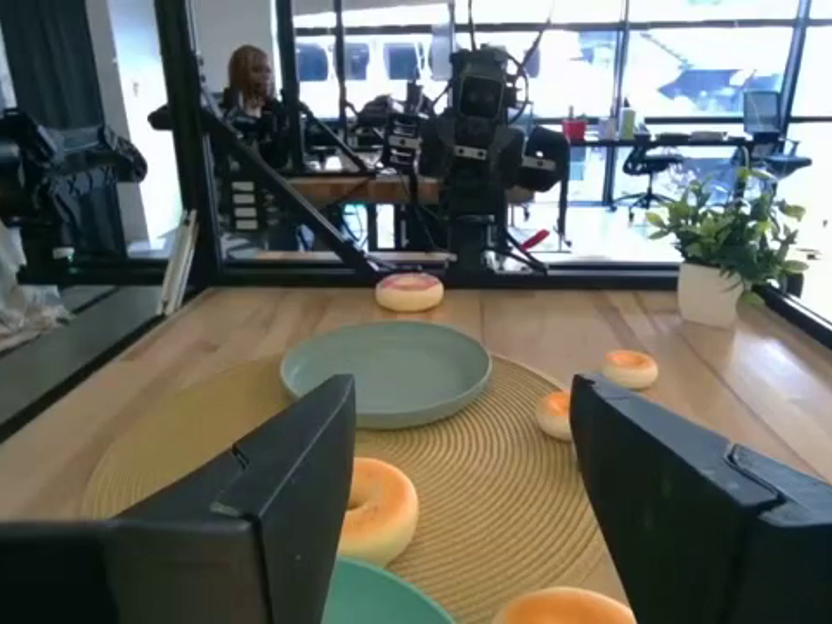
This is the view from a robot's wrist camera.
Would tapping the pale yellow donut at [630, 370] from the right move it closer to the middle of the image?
yes
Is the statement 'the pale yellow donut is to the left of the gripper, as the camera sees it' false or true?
false
